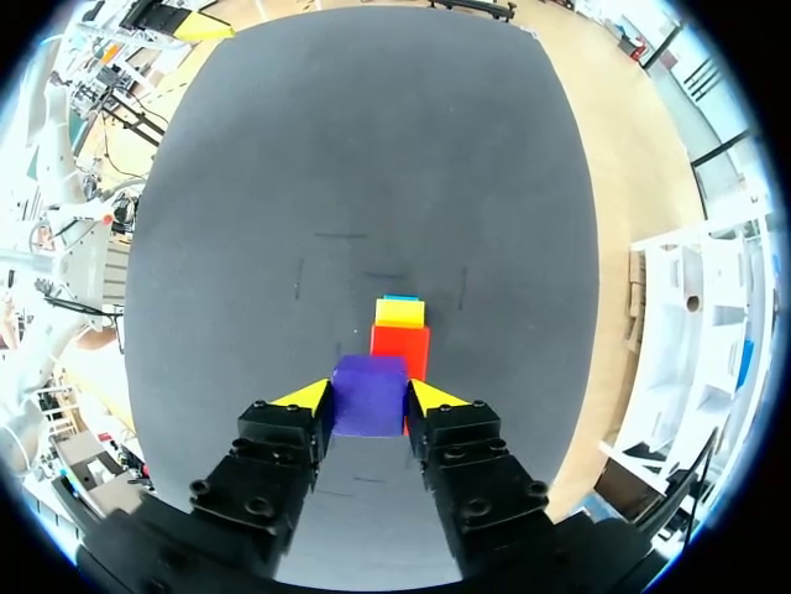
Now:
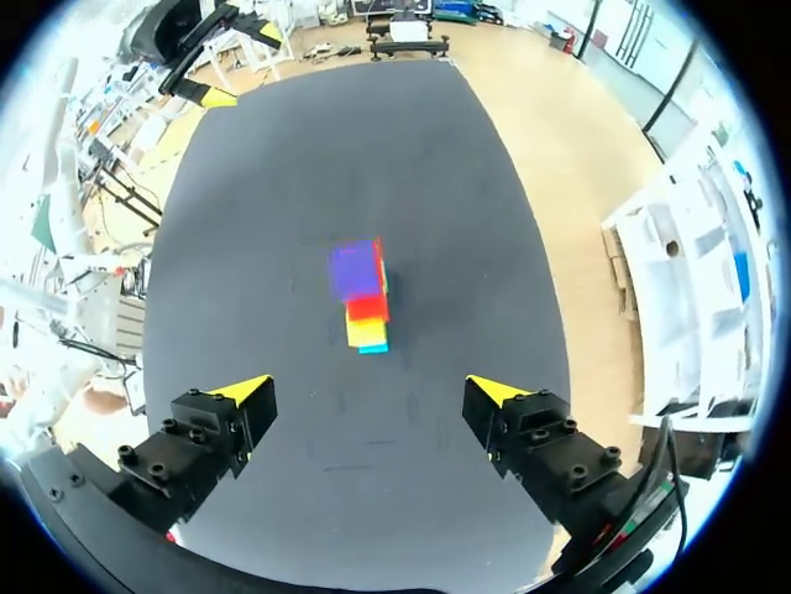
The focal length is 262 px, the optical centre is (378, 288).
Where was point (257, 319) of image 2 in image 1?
[252, 322]
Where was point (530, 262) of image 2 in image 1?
[580, 318]
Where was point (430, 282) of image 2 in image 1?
[469, 322]
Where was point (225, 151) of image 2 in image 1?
[238, 91]
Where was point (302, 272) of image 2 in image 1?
[312, 275]
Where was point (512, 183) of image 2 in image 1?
[585, 213]
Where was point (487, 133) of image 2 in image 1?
[568, 137]
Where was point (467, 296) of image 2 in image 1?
[505, 346]
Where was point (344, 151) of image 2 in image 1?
[390, 115]
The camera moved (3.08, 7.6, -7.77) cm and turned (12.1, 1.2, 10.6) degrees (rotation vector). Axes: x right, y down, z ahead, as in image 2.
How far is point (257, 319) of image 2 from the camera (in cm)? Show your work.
Match in image 1: (252, 322)
Lens distortion: too large to triangulate
Depth ~ 32.4 cm
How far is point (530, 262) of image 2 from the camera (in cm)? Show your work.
Match in image 1: (580, 318)
Lens distortion: too large to triangulate
Depth ~ 31.4 cm
